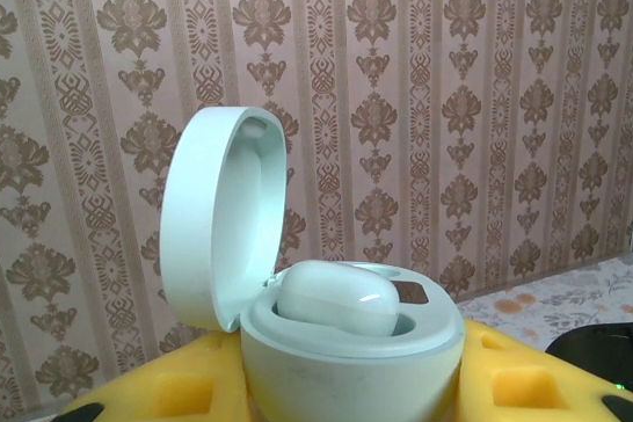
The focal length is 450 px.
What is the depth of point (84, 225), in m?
0.523
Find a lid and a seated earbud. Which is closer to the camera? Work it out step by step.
Lid: at (239, 212), depth ≈ 9.8 cm
Seated earbud: at (347, 298), depth ≈ 7.1 cm
Depths: 7.1 < 9.8
Closer to the camera: seated earbud
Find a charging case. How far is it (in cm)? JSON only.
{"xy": [336, 388], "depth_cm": 6.2}
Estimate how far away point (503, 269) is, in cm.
77.9
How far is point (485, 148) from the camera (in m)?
0.700
